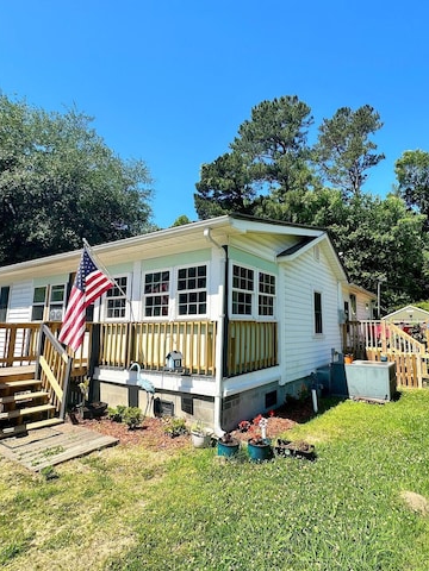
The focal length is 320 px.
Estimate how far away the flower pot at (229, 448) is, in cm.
470.3
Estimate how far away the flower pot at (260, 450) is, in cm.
459.0
